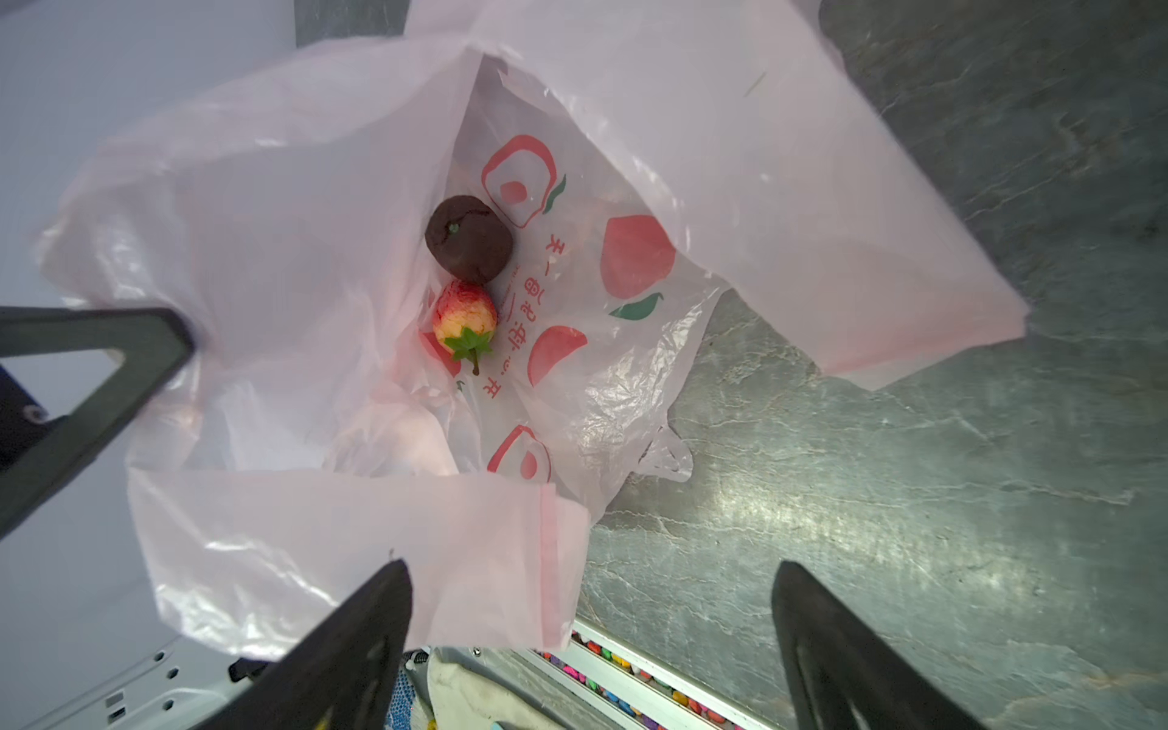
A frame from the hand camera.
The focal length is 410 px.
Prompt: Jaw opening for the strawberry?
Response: To grasp the strawberry, the gripper must open about 0.047 meters.

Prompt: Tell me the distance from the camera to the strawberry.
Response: The camera is separated from the strawberry by 0.309 meters.

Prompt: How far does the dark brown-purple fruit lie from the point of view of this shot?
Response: The depth of the dark brown-purple fruit is 0.294 meters.

